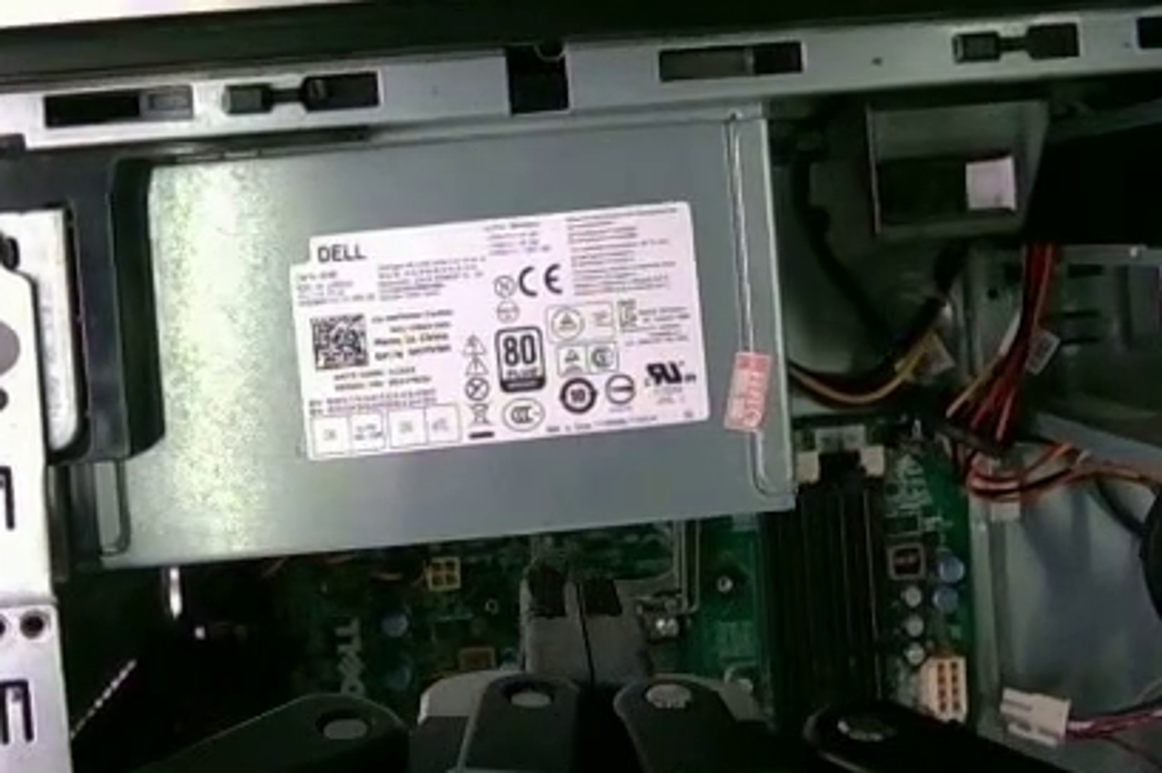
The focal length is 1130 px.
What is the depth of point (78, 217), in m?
0.202
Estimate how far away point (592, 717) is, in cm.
11.9
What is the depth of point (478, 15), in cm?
20.5
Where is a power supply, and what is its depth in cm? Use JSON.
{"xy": [447, 342], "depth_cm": 21.5}
